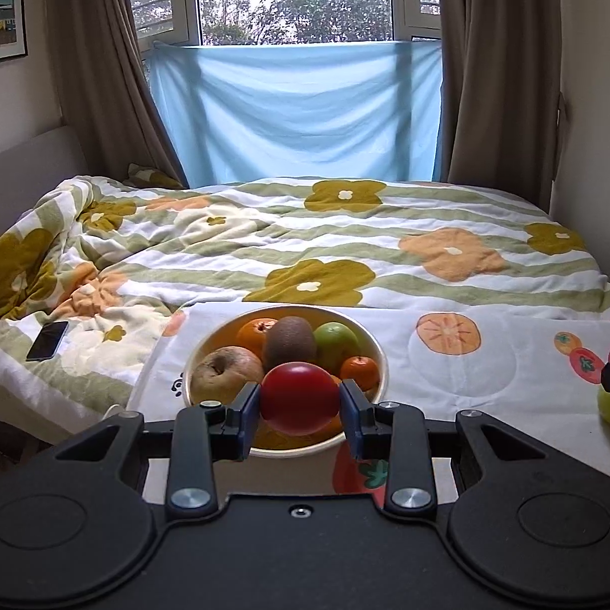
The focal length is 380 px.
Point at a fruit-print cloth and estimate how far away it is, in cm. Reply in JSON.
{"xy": [531, 373], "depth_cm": 36.5}
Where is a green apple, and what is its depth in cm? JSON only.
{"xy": [336, 341], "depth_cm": 35.9}
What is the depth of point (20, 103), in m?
1.06
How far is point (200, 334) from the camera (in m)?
0.45
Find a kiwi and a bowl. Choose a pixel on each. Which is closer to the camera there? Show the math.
Kiwi: at (288, 341), depth ≈ 33.1 cm
Bowl: at (375, 350), depth ≈ 36.9 cm
Compare the depths: 33.1 < 36.9
Closer to the camera: kiwi
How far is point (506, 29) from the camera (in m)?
0.97
